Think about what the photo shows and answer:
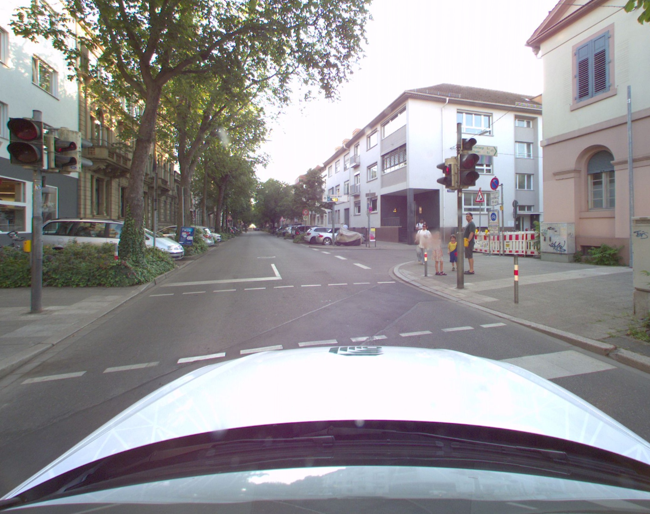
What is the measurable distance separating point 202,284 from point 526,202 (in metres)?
25.9

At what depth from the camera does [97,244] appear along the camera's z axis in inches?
475

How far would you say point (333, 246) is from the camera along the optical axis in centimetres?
2269

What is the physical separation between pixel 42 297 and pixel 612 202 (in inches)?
622

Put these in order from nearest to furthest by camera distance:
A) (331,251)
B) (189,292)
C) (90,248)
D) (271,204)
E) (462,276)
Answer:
(189,292), (462,276), (90,248), (331,251), (271,204)

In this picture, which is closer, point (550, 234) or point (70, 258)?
point (70, 258)

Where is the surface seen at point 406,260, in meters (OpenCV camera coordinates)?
(3.47, 0.13, 13.35)

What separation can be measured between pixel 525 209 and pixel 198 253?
84.3 feet

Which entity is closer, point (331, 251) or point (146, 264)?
point (146, 264)

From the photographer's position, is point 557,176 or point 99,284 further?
point 557,176

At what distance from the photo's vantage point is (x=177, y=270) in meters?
11.9

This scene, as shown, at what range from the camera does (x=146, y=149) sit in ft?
31.3

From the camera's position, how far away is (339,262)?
12.6m

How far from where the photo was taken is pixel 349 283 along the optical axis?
8.52 meters

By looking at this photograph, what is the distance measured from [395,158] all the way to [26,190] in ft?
70.8

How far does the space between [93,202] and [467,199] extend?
89.4ft

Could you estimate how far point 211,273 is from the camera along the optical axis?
10.9 meters

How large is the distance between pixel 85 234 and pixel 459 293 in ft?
42.4

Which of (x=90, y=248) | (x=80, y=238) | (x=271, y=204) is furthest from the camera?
(x=271, y=204)

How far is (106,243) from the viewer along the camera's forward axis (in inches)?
478

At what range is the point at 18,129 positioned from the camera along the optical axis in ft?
18.1

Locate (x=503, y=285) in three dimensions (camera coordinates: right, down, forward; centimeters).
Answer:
(431, 67, 752)

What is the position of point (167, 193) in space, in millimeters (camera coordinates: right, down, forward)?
(-17230, -7105, 36908)
